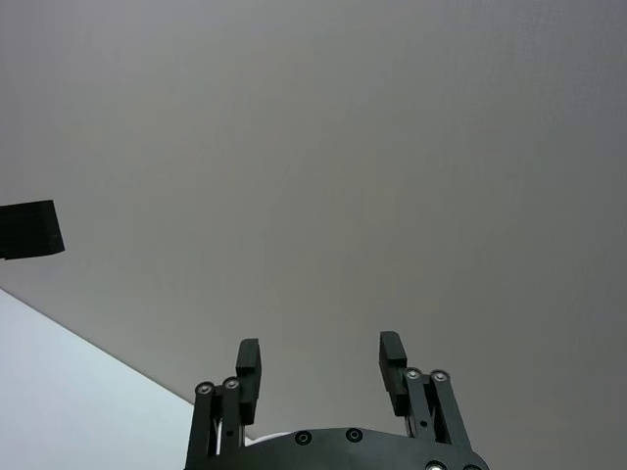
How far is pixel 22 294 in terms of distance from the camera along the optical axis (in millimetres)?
644

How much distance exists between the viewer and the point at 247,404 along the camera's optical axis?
0.446 ft

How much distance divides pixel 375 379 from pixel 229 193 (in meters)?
0.22

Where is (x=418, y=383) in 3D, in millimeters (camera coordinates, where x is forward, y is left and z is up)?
(134, -38, -52)

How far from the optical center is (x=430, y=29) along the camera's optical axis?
26.9 cm

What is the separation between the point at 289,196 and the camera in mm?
348

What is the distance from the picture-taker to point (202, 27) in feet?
1.24

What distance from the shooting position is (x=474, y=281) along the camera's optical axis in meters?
0.27

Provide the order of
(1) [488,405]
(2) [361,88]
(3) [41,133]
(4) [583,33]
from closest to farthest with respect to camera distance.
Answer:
(4) [583,33]
(1) [488,405]
(2) [361,88]
(3) [41,133]

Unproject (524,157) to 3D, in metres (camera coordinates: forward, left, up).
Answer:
(0.247, -0.137, 0.050)

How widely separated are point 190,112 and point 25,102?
14.03 inches

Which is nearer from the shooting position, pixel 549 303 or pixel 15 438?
pixel 549 303

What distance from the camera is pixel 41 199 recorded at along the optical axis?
1.896ft

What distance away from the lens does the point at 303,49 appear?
0.32 meters

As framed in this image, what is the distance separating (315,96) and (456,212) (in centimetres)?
15.0

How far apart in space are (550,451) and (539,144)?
202mm

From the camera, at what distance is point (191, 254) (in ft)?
1.39

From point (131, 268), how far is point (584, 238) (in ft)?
1.52

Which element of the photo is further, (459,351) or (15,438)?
(15,438)

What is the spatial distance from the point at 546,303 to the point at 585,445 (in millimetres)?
92

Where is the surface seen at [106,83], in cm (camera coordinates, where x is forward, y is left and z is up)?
(46.3, 24.9, 18.4)

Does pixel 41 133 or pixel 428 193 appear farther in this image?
pixel 41 133

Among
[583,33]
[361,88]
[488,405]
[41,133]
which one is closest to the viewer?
[583,33]
